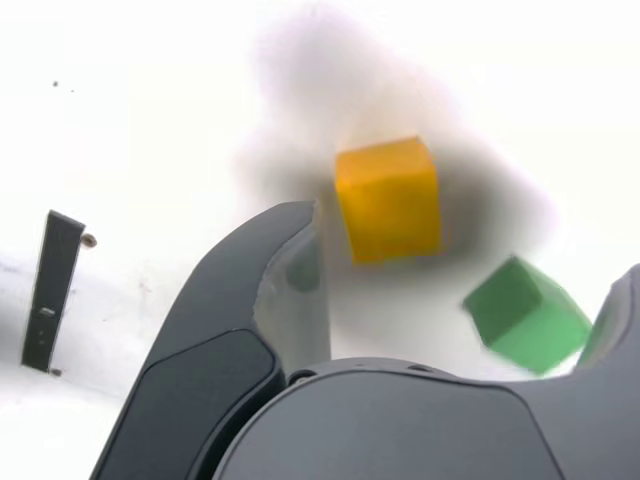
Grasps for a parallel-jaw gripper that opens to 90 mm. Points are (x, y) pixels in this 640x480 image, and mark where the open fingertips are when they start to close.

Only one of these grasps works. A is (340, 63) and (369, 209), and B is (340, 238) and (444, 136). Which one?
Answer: B

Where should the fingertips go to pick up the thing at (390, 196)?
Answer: [[321, 202], [451, 177]]

